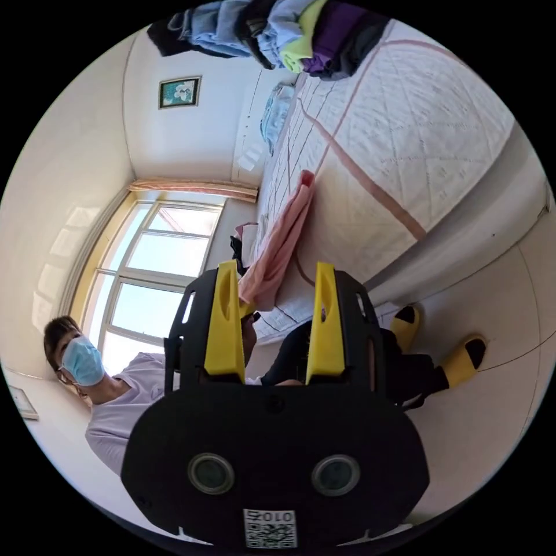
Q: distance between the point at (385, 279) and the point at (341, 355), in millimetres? Around 181mm, point to point.
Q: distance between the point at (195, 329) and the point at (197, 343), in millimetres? Around 8mm, point to point.
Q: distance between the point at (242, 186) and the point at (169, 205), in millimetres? Around 1282mm, point to point.
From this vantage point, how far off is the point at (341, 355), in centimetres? The depth is 6.3cm.
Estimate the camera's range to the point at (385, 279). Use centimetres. It's 19.5cm away.
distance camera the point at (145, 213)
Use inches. 78.1in.
